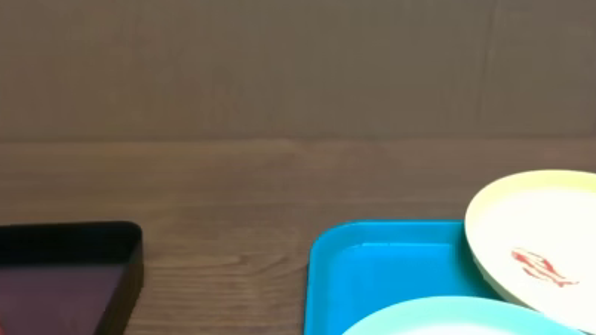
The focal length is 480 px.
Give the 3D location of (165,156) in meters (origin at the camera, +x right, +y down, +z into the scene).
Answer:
(-0.162, -0.013, 0.588)

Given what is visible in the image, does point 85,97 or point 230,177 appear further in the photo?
point 85,97

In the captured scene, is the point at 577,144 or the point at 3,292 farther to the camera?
the point at 577,144

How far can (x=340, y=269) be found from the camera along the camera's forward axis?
376 mm

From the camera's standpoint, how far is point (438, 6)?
552 millimetres

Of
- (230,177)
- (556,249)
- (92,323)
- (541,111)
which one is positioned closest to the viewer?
(92,323)

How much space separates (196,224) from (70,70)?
0.312 meters

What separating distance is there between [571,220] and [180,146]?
17.40 inches

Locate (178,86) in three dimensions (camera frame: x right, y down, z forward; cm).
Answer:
(-15.1, -10.1, 61.7)

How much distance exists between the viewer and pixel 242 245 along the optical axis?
0.415 metres

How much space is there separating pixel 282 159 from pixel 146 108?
0.667 ft

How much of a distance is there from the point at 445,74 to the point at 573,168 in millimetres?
176

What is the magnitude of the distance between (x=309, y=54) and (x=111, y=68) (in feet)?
0.818

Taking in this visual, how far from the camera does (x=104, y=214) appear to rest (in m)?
0.474

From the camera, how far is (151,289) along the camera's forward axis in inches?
14.43

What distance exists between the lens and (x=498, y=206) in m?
0.398

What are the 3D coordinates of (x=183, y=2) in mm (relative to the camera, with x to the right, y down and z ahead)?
(-134, -191, 573)

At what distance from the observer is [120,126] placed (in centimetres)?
64.8

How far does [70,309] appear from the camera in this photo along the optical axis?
344mm

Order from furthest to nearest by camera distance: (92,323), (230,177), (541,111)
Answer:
(541,111)
(230,177)
(92,323)

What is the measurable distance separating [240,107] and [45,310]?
35.0cm

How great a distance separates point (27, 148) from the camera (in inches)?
24.91

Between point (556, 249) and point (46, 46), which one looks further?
point (46, 46)
